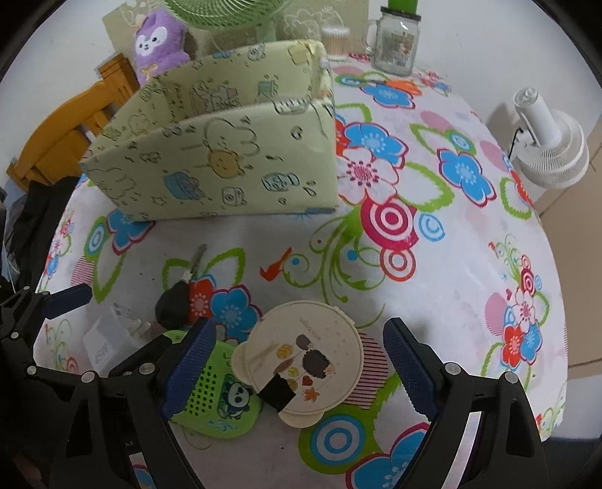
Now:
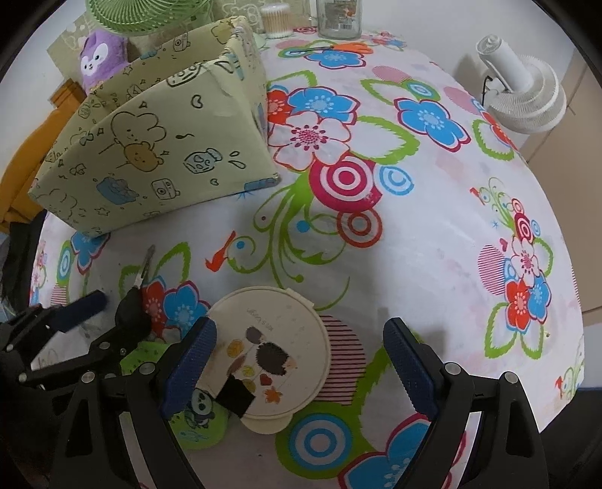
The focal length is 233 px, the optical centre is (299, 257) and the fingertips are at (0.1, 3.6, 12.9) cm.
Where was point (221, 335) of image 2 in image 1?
[273, 338]
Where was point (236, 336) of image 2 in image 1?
[287, 341]
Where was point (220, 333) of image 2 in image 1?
[273, 336]
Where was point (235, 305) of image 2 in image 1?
[289, 314]
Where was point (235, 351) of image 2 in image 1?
[284, 354]
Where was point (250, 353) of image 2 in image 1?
[298, 356]
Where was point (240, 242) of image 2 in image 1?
[296, 258]
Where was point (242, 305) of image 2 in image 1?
[295, 315]
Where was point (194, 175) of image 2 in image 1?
[267, 192]
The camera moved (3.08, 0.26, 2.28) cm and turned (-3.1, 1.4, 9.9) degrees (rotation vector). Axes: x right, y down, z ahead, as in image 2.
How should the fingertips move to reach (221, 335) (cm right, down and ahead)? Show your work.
Same point in image 1: (273, 338)
Lens distortion: too large to triangulate
Depth ≈ 11.5 cm
Right of the camera ≈ -4.2 cm
Down from the camera ≈ 4.2 cm
Offset = (right, down, depth) - fingertips = (-4.2, 4.2, 11.5) - (0.1, 3.6, 12.9) = (-4.3, 0.6, -1.4) cm
Would closing now pinch that exact spot? maybe
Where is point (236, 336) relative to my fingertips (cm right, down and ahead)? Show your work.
Same point in image 1: (287, 341)
Lens distortion: small
Corrected for the turn = (287, 341) rotated by (3.1, -1.4, -9.9) degrees = (295, 328)
Disparity in x = 295 - 236 = 59 px
Pixels from centre = 295 - 299 = -4 px
Depth = (focal length · move right - pixels from centre · move ahead) / disparity = (233 · 3.08 - (-4) · 2.28) / 59 = (717.64 - (-9.12)) / 59 = 726.76 / 59 = 12.3 cm
Right of the camera ≈ -3.6 cm
Down from the camera ≈ 4.5 cm
Offset = (right, down, depth) - fingertips = (-3.6, 4.5, 12.3) - (0.1, 3.6, 12.9) = (-3.7, 0.9, -0.6) cm
Would closing now pinch that exact spot? maybe
